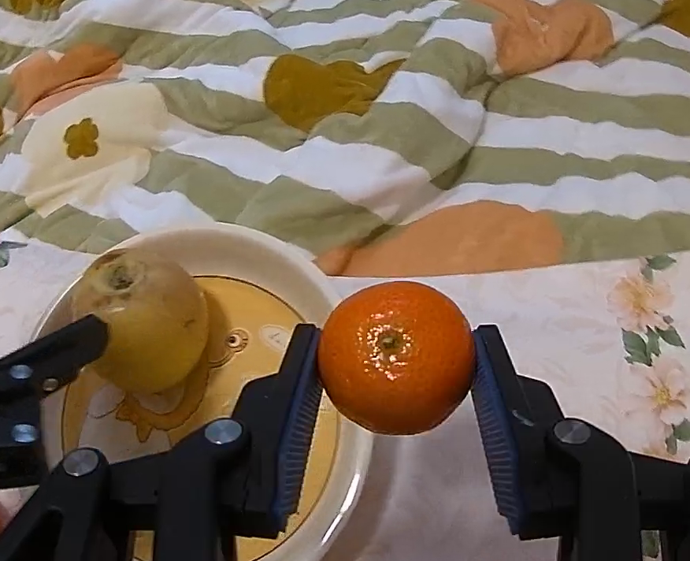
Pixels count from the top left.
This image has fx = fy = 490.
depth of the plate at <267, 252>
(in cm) Relative to the camera, the plate at <267, 252> sits at a depth of 24.7 cm.
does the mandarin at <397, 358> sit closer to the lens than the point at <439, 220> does yes
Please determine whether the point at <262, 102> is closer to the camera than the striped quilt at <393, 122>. no
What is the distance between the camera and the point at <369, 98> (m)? The camera sees the point at <369, 98> at a depth of 0.562 m.
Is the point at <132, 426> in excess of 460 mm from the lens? no
